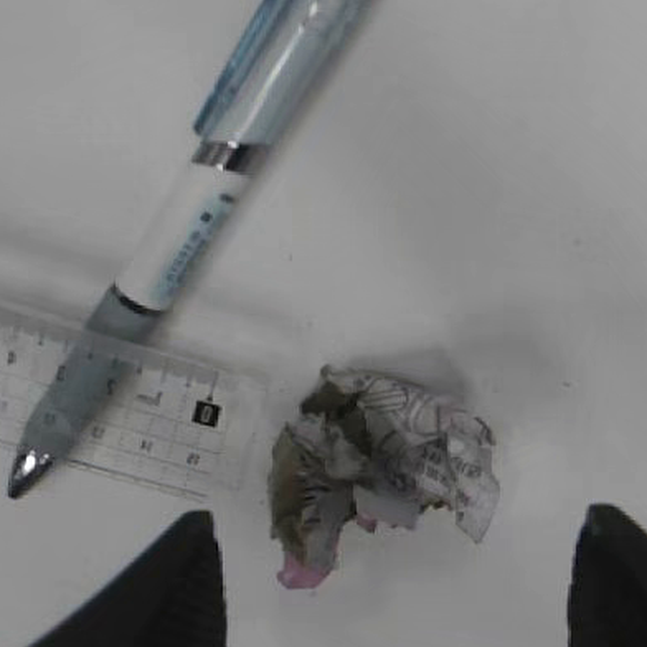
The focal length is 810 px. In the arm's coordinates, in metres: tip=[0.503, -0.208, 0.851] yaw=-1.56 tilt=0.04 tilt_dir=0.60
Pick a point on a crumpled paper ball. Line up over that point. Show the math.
Crumpled paper ball: at (382, 466)
Spot straight below the gripper: (394, 378)
Error right in the picture ≈ -0.002 m
Error up in the picture ≈ -0.016 m
Picture right, in the arm's axes = (cos(yaw), sin(yaw)) = (cos(-1.56), sin(-1.56)) = (0.011, -1.000)
Picture up, in the arm's axes = (-sin(yaw), cos(yaw)) = (1.000, 0.011)
Move = error right × picture right + error up × picture up = -0.002 × (0.011, -1.000) + (-0.016) × (1.000, 0.011) = (-0.016, 0.002) m
Goal = tip + move = (0.503, -0.208) + (-0.016, 0.002) = (0.487, -0.206) m
Length of the move = √((-0.016)² + 0.002²) = 0.016 m
Lined up already (within 0.02 m)? 0.016 < 0.02, so yes
